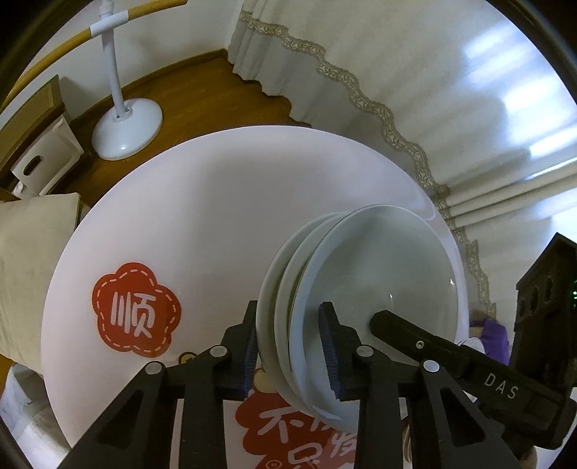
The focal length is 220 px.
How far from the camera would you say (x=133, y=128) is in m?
0.707

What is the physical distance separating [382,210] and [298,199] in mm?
109

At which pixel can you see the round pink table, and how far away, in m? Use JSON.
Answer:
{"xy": [224, 217], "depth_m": 0.192}

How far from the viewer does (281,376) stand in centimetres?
10.1

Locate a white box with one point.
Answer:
(40, 159)

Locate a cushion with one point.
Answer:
[29,260]

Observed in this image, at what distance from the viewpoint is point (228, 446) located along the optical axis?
0.152m

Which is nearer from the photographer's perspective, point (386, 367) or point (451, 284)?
point (386, 367)

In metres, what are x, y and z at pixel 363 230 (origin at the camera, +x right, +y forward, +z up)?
(0.044, 0.135, 0.015)

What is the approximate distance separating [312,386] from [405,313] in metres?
0.095

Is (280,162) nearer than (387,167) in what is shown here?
Yes

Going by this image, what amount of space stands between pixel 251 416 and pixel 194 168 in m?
0.234

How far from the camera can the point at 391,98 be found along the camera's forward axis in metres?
0.669

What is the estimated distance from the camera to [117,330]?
0.142m

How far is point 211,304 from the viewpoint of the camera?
0.177 metres

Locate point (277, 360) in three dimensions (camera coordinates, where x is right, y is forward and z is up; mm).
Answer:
(-7, 100, -50)

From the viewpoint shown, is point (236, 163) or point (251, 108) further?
point (251, 108)

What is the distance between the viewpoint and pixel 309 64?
77.2cm

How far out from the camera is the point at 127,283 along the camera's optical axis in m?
0.153

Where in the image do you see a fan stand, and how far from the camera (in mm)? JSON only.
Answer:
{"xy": [123, 126], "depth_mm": 674}

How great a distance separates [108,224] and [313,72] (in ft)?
3.445
